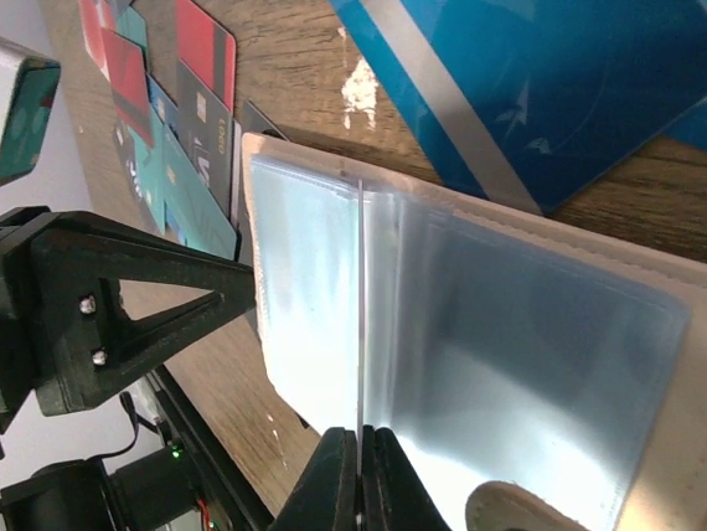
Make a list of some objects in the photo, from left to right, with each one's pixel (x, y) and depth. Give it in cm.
red and gray card: [125, 63]; 27.7 cm
blue plastic card: [166, 109]; 24.5 cm

